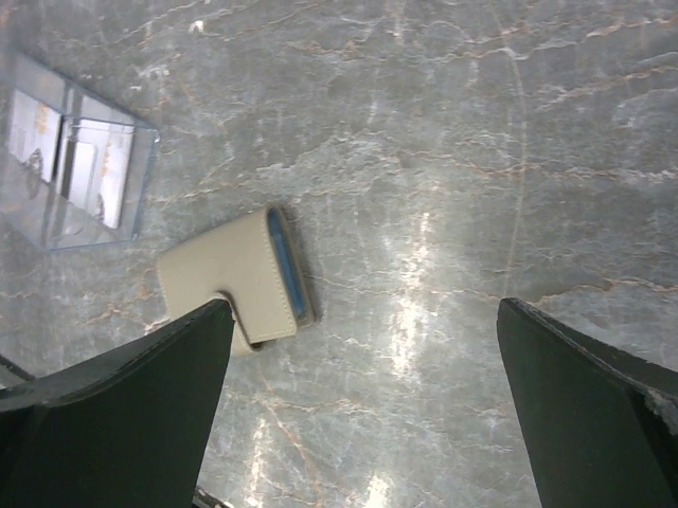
- Are the camera and the spot at pixel (643, 320) separated by more than 20 inches? (yes/no)
= no
- So how much further back is the spot at pixel (262, 114) than the spot at pixel (560, 427), then? Use inches. A rough figure will do.
= 7
- how far is it the spot at pixel (590, 85) to the spot at pixel (217, 294)
Use inches. A rough figure will do.
= 9
- please estimate depth for the spot at pixel (590, 85)
Use inches. A rough figure will do.
= 7
- Distance of the spot at pixel (33, 155) from the lens? Use inches. A rough figure will do.
= 16
- In this picture, how far from the camera is the spot at pixel (57, 267)? Use inches. A rough figure will do.
= 17
- I'd like the distance from the camera to the spot at pixel (217, 294). Use inches. A rough figure will do.
= 12
- What is the distance between the spot at pixel (262, 114) and the spot at pixel (33, 155), measured point to point? Use inches. A rough figure will do.
= 10
